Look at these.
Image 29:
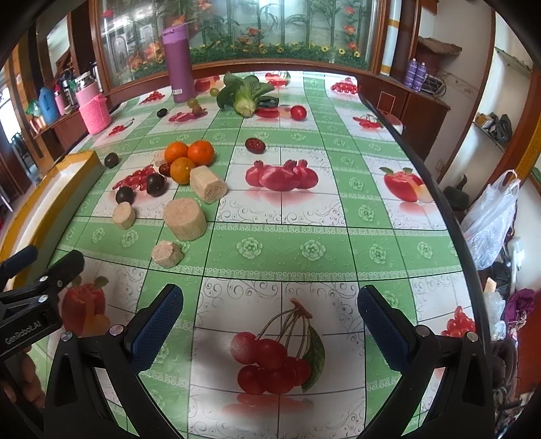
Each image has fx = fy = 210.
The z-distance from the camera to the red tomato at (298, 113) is 33.1 centimeters.
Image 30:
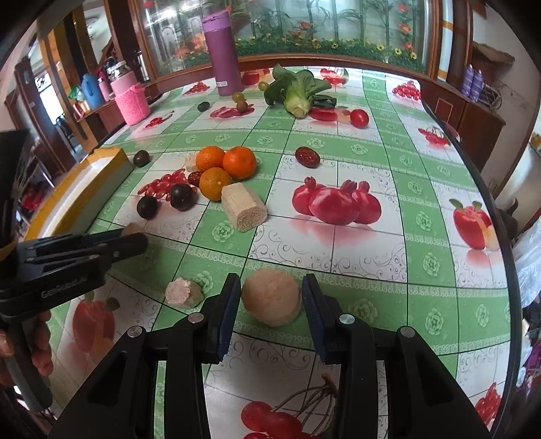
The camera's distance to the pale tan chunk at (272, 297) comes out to 10.0 centimeters.
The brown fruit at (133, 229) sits 16.6 centimeters from the camera.
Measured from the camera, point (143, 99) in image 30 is 39.5 centimeters away.
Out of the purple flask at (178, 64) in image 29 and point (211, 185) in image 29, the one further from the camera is the purple flask at (178, 64) in image 29.
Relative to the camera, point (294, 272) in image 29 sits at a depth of 17.3 centimeters.
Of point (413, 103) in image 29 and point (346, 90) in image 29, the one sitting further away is point (413, 103) in image 29.
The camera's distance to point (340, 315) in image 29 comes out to 14.8 centimeters.
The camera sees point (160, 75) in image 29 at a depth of 89.6 centimeters.
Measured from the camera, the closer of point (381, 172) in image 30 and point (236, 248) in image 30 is point (236, 248) in image 30.
